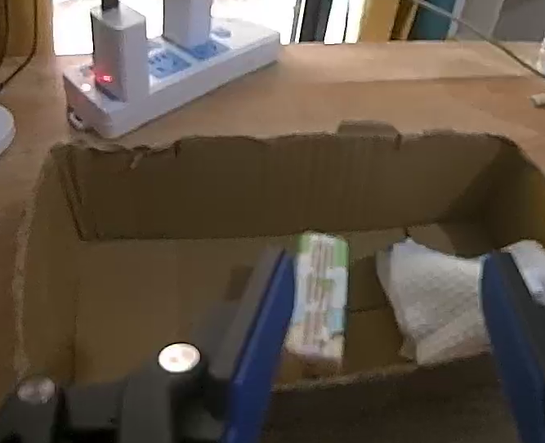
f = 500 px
How far away does the power strip at (174,86) sit from the point where this was shot? Round it.
~36 cm
Tell me the distance between the camera and point (408,391). Round it.
~21 cm
Give a pixel on the white cloth, and its distance along the optical axis in cm.
(440,297), 21 cm
Tell me the distance between the camera and the green-and-white tissue pack. Round it.
~21 cm
camera to point (35,197) distance pls
Round it.
~21 cm
How far back from the lens is the open cardboard box at (288,176)? Round it.
~27 cm
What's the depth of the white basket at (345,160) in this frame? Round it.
I can't answer that: there isn't a white basket in the photo.
